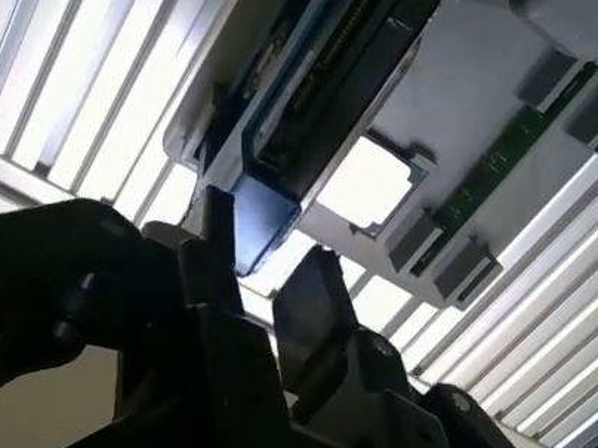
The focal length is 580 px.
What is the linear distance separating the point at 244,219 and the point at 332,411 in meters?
0.080

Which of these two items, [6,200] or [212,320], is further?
[6,200]

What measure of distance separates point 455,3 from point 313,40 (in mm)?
150

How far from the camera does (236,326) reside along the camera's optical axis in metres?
0.090

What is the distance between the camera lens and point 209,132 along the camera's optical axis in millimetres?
282

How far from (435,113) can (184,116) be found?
0.133 meters

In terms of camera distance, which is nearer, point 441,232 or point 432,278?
point 441,232

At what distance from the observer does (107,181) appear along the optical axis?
12.94 inches

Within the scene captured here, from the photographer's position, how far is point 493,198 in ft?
1.141

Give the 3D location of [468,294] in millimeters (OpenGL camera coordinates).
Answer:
(98, -42, -348)

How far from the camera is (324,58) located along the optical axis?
6.43 inches

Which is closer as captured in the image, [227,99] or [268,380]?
[268,380]

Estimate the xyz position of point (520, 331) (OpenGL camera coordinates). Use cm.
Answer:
(14.8, -7.3, -40.1)

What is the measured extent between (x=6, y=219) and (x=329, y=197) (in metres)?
0.239

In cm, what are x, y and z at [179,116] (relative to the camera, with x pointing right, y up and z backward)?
(-6.4, 5.7, -31.3)

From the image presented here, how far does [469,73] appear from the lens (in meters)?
0.316

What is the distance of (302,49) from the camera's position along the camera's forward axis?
18.6 centimetres

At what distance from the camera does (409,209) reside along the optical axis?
0.342 meters

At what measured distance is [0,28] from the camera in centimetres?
29.0

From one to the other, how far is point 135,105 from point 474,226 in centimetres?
20.5

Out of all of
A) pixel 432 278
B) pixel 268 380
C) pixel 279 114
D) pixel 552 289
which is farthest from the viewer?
pixel 552 289

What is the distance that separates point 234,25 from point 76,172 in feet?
0.391

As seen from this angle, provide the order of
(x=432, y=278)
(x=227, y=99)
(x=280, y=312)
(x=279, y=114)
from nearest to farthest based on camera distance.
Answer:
(x=280, y=312) → (x=279, y=114) → (x=227, y=99) → (x=432, y=278)
